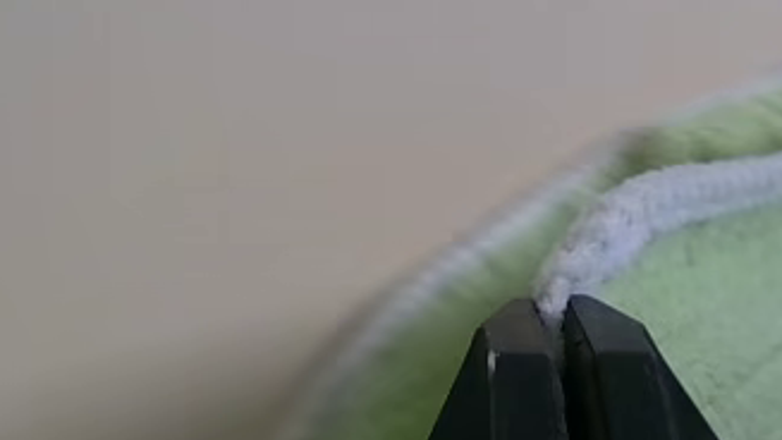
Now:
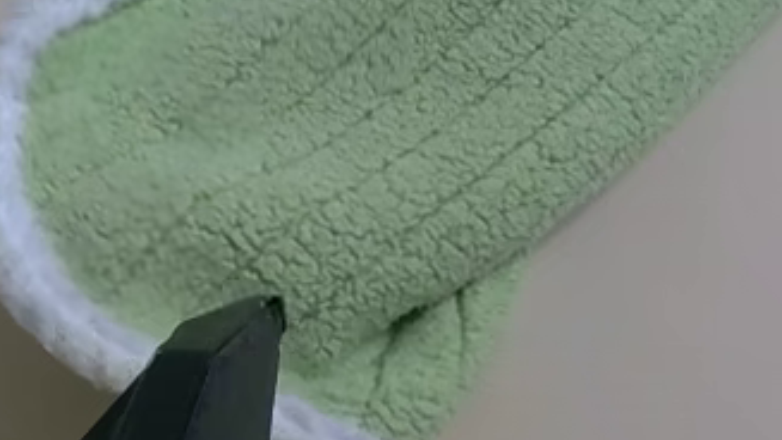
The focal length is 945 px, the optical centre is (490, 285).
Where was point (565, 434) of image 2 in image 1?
out of view
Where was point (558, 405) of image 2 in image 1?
out of view
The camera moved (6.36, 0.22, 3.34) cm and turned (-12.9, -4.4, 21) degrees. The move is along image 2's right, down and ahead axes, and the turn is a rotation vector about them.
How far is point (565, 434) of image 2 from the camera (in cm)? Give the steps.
Match in image 1: out of view, so can't triangulate
Estimated depth ≈ 17.2 cm
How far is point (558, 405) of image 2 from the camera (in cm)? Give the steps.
Match in image 1: out of view, so can't triangulate
Estimated depth ≈ 17.4 cm
